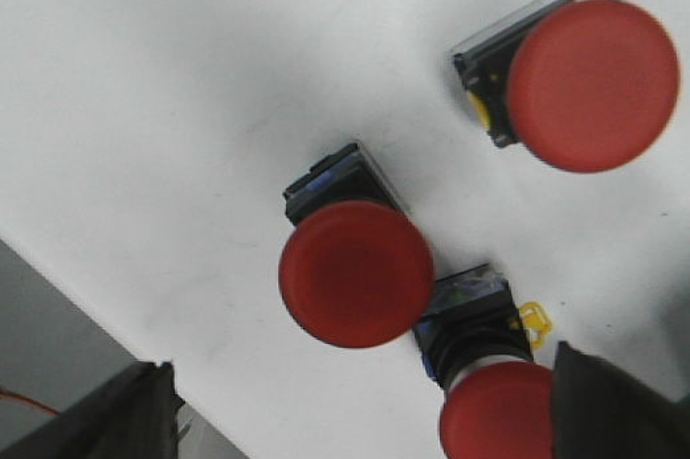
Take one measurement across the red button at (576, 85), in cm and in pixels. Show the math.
True size ≈ 3.8 cm
Edge pixels: (507, 85), (678, 85)
Size in the image = 678 - 507 = 171 px
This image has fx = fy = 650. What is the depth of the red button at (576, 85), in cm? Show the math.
Distance from the camera = focal length * true size / size in the image = 650 * 3.8 / 171 = 14.4 cm
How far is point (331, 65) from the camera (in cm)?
21.2
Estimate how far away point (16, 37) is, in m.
0.206
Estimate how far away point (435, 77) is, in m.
0.215
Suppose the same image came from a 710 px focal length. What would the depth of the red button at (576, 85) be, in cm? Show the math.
Distance from the camera = focal length * true size / size in the image = 710 * 3.8 / 171 = 15.8 cm
